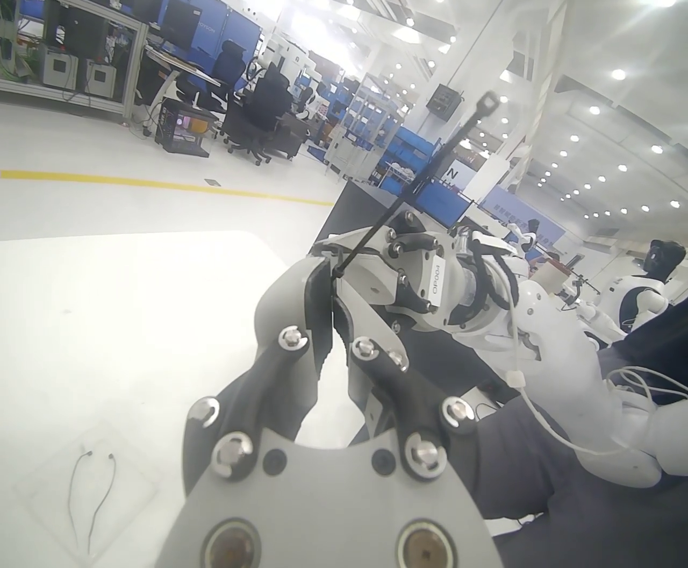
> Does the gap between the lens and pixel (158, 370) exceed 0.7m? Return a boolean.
false
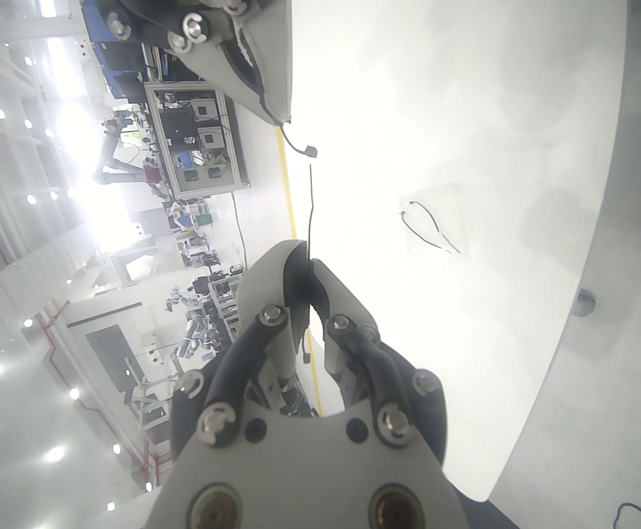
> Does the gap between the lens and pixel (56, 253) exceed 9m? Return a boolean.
false
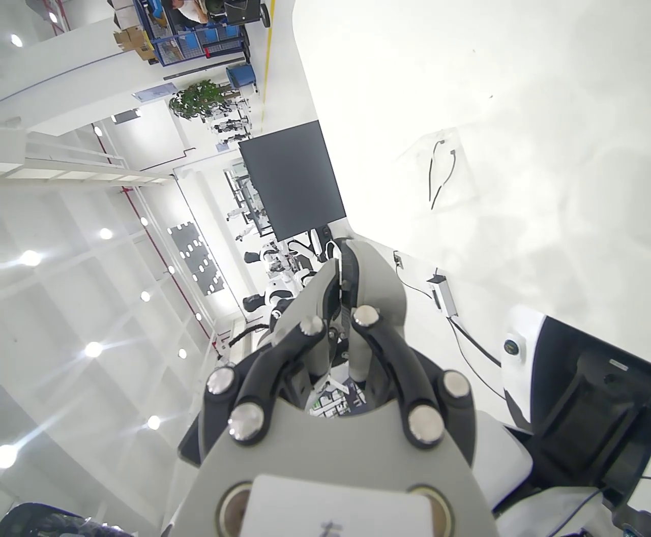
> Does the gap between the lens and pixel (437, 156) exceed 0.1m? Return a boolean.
true
